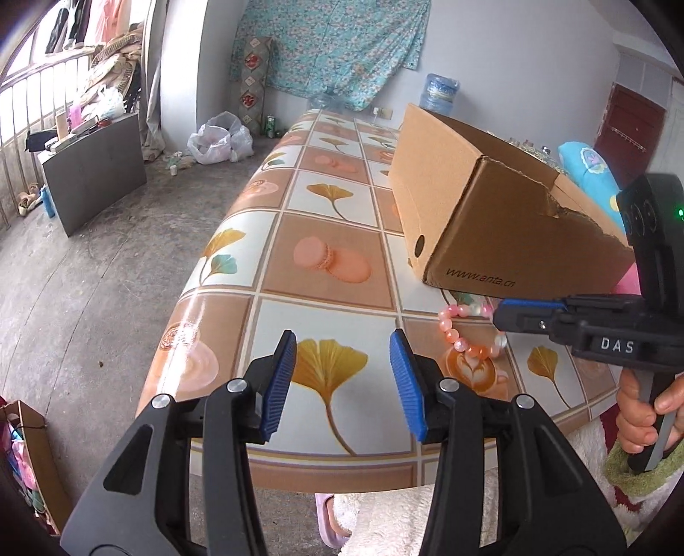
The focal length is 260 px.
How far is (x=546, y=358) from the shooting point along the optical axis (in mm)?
179

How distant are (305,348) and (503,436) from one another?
0.382ft

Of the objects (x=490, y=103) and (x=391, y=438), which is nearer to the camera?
(x=391, y=438)

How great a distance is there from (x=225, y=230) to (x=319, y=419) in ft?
0.579

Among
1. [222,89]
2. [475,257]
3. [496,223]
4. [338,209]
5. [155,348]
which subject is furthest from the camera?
[222,89]

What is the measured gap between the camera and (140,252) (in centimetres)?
76.7

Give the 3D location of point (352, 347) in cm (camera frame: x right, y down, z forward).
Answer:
(0.5, 4.6, 15.7)

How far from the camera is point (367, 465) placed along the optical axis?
107 mm

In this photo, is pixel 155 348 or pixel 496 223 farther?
pixel 155 348

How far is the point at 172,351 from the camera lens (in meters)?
0.130

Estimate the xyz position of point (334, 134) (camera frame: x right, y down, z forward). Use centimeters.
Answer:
(-1.7, -26.8, 46.4)

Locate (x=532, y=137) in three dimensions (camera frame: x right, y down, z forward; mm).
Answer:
(1840, -1315, 1817)

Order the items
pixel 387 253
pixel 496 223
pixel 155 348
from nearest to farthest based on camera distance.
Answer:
1. pixel 496 223
2. pixel 387 253
3. pixel 155 348

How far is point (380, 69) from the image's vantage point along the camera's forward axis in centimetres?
153.7

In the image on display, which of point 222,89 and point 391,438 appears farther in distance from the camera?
point 222,89

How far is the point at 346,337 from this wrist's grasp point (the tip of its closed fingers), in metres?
0.032

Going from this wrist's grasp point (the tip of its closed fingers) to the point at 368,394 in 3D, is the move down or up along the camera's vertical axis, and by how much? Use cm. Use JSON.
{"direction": "down", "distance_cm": 3.5}

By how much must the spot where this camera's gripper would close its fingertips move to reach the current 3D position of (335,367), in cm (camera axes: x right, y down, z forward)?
(-0.5, 2.0, 1.5)

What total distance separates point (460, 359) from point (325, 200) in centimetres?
20.2

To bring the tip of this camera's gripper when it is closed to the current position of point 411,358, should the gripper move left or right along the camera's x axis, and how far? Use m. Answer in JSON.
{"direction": "right", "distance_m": 0.027}

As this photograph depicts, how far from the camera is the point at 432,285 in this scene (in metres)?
0.212

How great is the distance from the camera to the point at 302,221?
0.772 feet

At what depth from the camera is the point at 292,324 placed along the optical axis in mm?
160

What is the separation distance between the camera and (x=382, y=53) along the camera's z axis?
1.442m

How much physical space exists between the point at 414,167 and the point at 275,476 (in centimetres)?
28.1

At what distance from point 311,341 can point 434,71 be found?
2.247m

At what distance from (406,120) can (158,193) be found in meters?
1.255
